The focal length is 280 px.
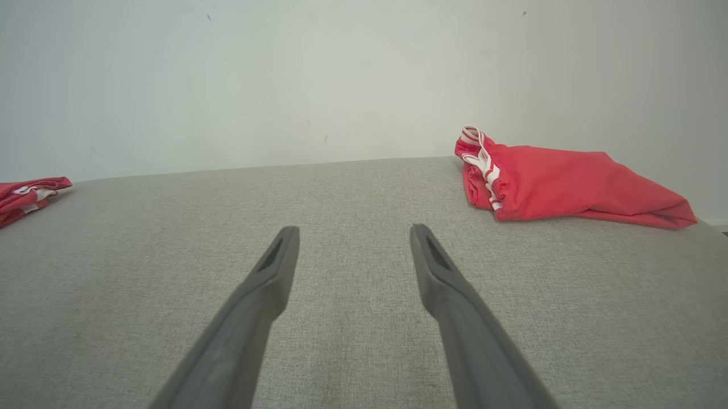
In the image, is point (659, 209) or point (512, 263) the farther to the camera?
point (659, 209)

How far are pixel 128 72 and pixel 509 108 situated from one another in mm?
798

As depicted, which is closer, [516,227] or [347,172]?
[516,227]

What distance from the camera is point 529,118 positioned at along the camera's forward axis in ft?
1.852

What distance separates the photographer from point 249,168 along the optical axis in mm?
477

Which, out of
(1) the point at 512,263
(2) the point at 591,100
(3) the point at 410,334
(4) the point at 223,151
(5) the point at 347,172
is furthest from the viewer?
(4) the point at 223,151

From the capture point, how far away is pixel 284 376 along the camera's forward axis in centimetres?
17.3

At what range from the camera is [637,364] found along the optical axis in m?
0.162

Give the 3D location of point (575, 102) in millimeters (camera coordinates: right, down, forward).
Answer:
(415, -243, 542)

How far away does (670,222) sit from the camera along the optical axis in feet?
0.859

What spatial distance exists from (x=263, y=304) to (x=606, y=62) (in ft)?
2.358

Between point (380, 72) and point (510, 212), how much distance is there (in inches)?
16.22

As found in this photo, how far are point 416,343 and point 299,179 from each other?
0.295 metres

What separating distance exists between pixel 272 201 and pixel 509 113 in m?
0.501

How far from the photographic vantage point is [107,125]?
2.070 ft

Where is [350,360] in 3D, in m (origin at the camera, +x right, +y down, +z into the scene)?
(-0.010, 0.088, 0.178)

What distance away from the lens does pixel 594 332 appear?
0.180 m

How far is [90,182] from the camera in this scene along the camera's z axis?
498 mm

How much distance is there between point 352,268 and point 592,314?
17.8cm

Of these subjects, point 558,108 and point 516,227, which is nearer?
point 516,227

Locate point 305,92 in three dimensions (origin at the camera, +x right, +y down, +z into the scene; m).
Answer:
(-0.124, -0.271, 0.570)

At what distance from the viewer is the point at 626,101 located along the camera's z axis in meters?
0.533

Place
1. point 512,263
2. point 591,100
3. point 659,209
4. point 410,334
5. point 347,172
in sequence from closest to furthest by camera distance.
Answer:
point 410,334 < point 512,263 < point 659,209 < point 347,172 < point 591,100
